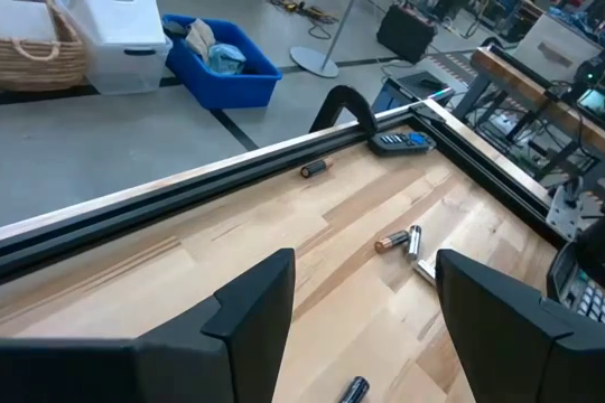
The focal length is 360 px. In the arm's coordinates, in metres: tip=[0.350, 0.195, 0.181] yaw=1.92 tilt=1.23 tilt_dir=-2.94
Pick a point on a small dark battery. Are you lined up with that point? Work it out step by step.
Small dark battery: at (361, 385)
Where the gripper would land if it went straight down: below the image
Error right in the image ≈ 0.086 m
Error up in the image ≈ 0.049 m
Image right, in the arm's axes = (cos(yaw), sin(yaw)) = (cos(1.92), sin(1.92)) = (-0.342, 0.940)
Image up, in the arm's axes = (-sin(yaw), cos(yaw)) = (-0.940, -0.342)
Move = error right × image right + error up × image up = 0.086 × (-0.342, 0.940) + 0.049 × (-0.940, -0.342) = (-0.075, 0.064) m
Target = tip + move = (0.350, 0.195) + (-0.075, 0.064) = (0.275, 0.259) m
Distance to move = √((-0.075)² + 0.064²) = 0.099 m
Lined up (within 0.02 m)? 0.099 ≥ 0.02, so no
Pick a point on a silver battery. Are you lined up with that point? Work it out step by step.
Silver battery: at (416, 231)
Where the gripper would land if it went straight down: below the image
Error right in the image ≈ 0.164 m
Error up in the image ≈ 0.237 m
Image right, in the arm's axes = (cos(yaw), sin(yaw)) = (cos(1.92), sin(1.92)) = (-0.342, 0.940)
Image up, in the arm's axes = (-sin(yaw), cos(yaw)) = (-0.940, -0.342)
Move = error right × image right + error up × image up = 0.164 × (-0.342, 0.940) + 0.237 × (-0.940, -0.342) = (-0.279, 0.073) m
Target = tip + move = (0.350, 0.195) + (-0.279, 0.073) = (0.071, 0.268) m
Distance to move = √((-0.279)² + 0.073²) = 0.288 m
Lined up (within 0.02 m)? 0.288 ≥ 0.02, so no
